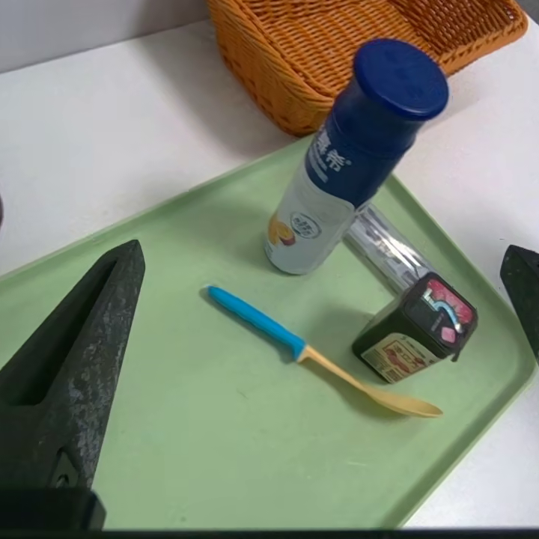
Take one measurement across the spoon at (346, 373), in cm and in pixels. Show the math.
True span ≈ 16.3 cm
Endpoints: (211, 298), (426, 417)
Span in the image = √((426 − 211)² + (417 − 298)²) = 246 px
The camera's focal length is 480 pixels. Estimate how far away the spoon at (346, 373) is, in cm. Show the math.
Distance = focal length × true span / span in the image = 480 × 16.3 / 246 = 31.8 cm
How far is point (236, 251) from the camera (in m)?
0.36
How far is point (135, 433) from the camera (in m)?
0.29
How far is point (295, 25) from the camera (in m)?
0.48
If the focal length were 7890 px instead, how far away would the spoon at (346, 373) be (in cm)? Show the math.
Distance = focal length × true span / span in the image = 7890 × 16.3 / 246 = 522.8 cm
